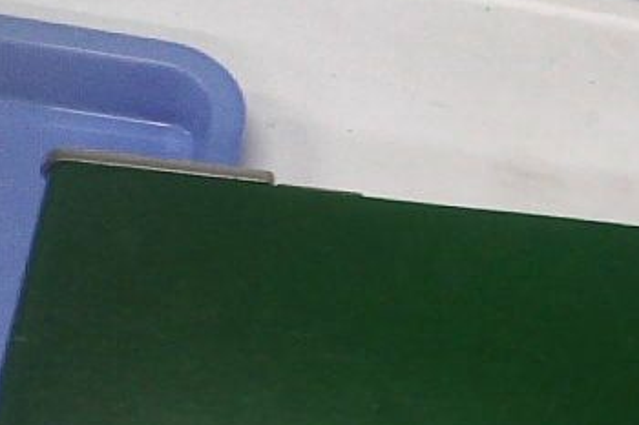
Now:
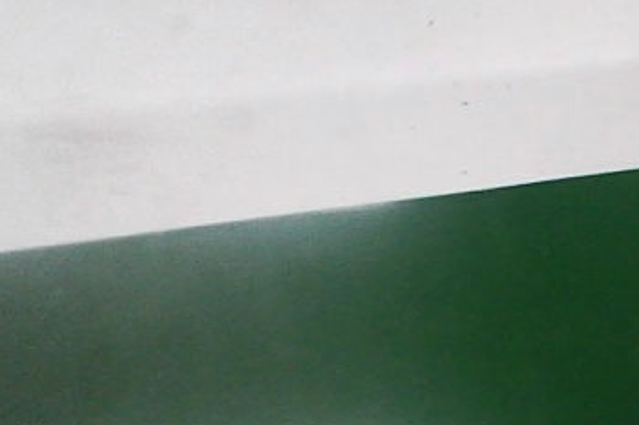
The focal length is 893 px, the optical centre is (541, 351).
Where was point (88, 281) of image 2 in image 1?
[581, 232]
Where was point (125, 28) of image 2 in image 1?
[566, 100]
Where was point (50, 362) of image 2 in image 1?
[554, 273]
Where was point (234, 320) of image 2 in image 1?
out of view
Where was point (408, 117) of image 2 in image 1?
out of view
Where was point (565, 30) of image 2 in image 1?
out of view
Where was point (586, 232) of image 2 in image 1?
out of view
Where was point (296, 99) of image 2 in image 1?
out of view
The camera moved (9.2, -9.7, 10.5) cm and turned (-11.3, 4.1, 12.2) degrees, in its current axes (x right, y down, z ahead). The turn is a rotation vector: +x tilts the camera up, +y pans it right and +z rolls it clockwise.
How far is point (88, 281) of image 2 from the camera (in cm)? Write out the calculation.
In image 1: (581, 232)
Lens distortion: small
Without the rotation = (581, 232) rotated by (11.3, -4.1, -12.2) degrees = (471, 47)
Parallax in x = 471 - 88 = 383 px
Pixels from centre = 471 - 541 = -70 px
Depth = (focal length * move right - pixels from centre * move ahead) / parallax = (893 * 9.2 - (-70) * 10.5) / 383 = (8215.6 - (-735)) / 383 = 8950.6 / 383 = 23.4 cm
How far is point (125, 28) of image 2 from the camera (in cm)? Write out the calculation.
In image 1: (566, 100)
Lens distortion: small
Without the rotation = (566, 100) rotated by (11.3, -4.1, -12.2) degrees = (424, -96)
Parallax in x = 424 - 125 = 299 px
Pixels from centre = 424 - 541 = -117 px
Depth = (focal length * move right - pixels from centre * move ahead) / parallax = (893 * 9.2 - (-117) * 10.5) / 299 = (8215.6 - (-1228.5)) / 299 = 9444.1 / 299 = 31.6 cm
